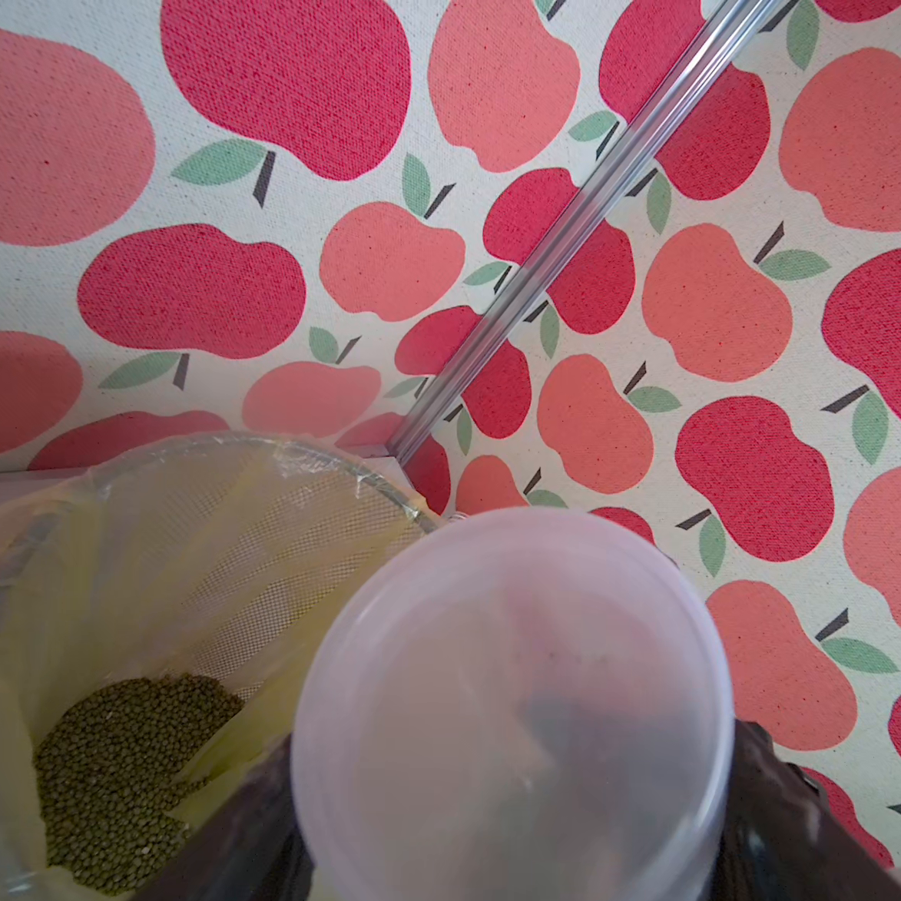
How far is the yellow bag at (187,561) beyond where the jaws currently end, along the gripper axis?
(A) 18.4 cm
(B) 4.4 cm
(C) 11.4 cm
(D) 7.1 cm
A
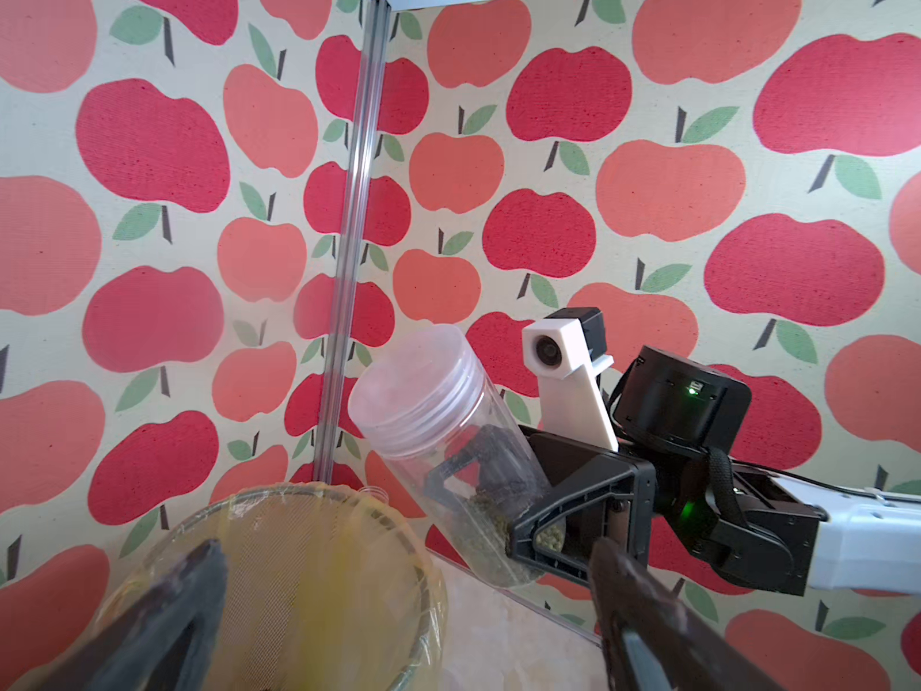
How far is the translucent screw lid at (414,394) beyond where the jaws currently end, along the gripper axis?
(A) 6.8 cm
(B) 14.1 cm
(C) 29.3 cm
A
